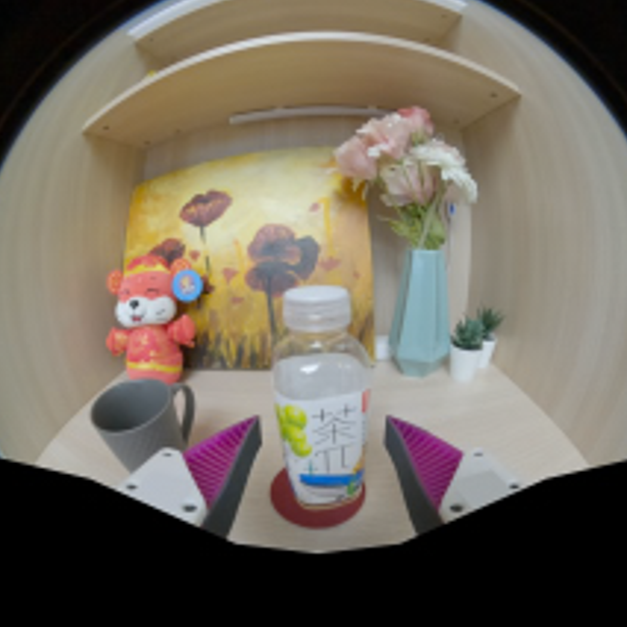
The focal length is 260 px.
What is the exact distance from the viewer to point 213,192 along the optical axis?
41.6 centimetres

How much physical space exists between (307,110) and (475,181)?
1.202 ft

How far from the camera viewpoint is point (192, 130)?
0.415m

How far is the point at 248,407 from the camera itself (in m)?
0.338

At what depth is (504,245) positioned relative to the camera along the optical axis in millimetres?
349

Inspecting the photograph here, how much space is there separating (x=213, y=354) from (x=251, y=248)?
198 millimetres

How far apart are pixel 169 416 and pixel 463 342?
16.15 inches

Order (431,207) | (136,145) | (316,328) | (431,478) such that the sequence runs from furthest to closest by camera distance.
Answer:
(136,145), (431,207), (316,328), (431,478)

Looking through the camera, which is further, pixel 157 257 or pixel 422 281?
pixel 157 257

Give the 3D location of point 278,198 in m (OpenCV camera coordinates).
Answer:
(-0.061, -0.197, 0.409)

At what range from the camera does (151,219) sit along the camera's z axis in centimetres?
42.6

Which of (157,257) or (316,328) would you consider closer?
(316,328)

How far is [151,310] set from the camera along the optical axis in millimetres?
337

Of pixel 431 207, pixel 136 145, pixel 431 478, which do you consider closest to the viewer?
pixel 431 478

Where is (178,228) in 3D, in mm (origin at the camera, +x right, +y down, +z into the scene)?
(-258, -164, 424)

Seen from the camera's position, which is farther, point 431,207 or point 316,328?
point 431,207

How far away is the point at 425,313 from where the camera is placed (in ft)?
1.147

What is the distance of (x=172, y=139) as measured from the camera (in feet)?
1.394

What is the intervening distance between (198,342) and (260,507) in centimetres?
32.5

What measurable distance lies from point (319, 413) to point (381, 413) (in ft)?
0.668

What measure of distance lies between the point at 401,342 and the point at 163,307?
0.373 m

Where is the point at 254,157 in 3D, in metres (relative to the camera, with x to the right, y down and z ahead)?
(-0.111, -0.292, 0.408)

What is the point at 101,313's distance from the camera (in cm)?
37.1
